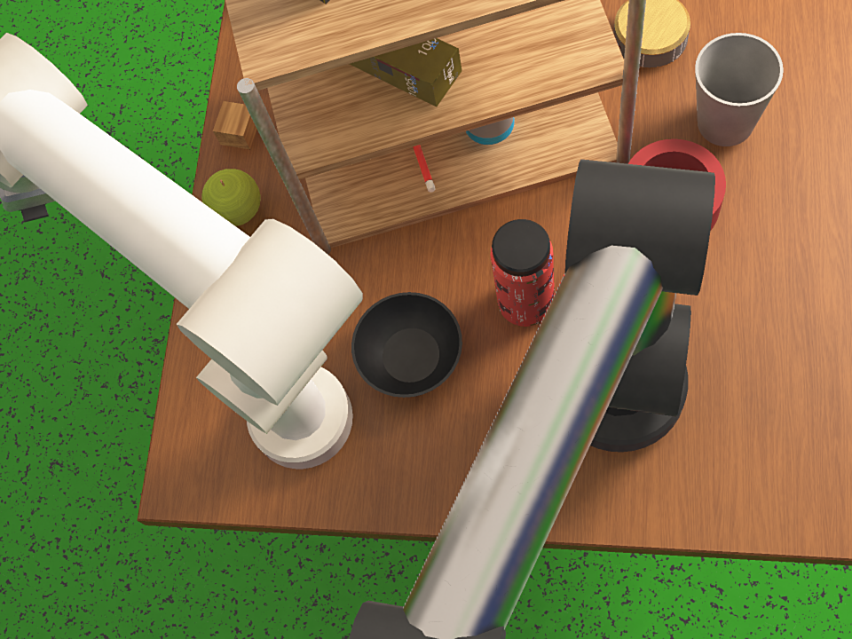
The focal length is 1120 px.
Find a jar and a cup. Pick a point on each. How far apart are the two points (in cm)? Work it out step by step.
Jar: at (523, 272), depth ≈ 106.1 cm
Cup: at (735, 81), depth ≈ 123.3 cm
Difference in the image plane ≈ 33.0 cm
Depth difference = 123.3 − 106.1 = 17.2 cm
Straight-line distance = √(difference in the image plane² + depth difference²) = √(33.0² + 17.2²) = 37.2 cm
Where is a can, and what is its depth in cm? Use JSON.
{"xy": [658, 32], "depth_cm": 126.6}
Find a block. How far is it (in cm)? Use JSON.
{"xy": [234, 126], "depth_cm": 129.2}
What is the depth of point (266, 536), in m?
1.78
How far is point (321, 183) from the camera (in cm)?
127.4
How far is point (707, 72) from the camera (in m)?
1.21
